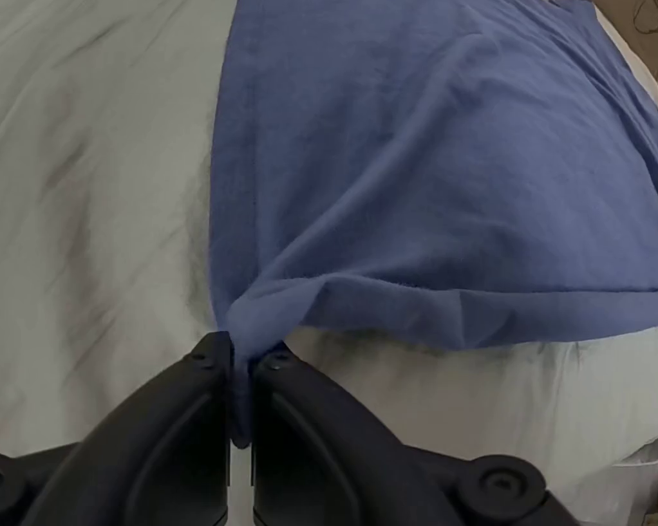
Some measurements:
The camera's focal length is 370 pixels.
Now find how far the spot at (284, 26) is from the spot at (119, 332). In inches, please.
8.3
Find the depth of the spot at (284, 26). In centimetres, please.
20.5
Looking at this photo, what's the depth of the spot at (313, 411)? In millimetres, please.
77
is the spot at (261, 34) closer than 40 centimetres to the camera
yes
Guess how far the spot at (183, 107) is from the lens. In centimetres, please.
16.0
